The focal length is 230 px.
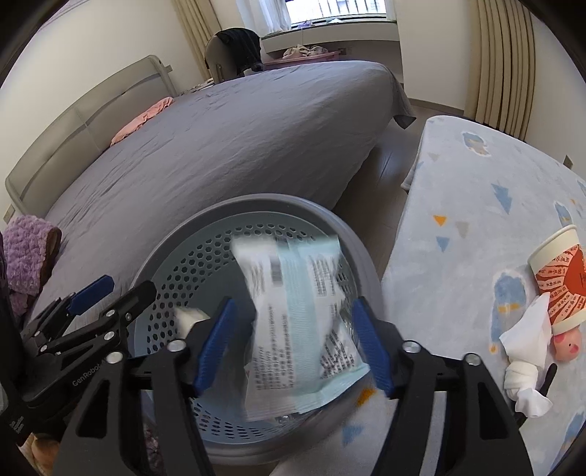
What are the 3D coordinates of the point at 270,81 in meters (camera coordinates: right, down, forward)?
(-0.089, -0.618, 0.654)

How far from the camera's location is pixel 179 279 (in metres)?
0.27

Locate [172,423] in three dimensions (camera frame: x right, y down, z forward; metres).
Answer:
(-0.032, 0.045, 0.039)

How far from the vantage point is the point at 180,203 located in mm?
290

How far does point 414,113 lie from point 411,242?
967mm

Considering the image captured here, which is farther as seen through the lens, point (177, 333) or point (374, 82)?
point (374, 82)

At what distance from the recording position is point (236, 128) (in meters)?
0.39

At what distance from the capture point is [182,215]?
0.29 metres

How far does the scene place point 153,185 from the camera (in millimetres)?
332

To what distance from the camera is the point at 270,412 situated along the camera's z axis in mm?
106

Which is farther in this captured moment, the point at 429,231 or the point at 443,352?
the point at 429,231

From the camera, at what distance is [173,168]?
1.135 feet

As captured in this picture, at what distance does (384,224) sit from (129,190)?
817mm

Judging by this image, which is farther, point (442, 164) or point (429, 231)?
point (442, 164)

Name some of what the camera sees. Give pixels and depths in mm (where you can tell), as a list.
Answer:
- white-and-teal packet (301, 323)
- patterned blue cloth (476, 205): 190 mm
- paper cup (556, 278)

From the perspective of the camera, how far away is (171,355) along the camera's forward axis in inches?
2.57

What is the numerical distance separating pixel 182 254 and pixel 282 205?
0.14 m

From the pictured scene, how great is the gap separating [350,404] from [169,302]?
0.814 feet
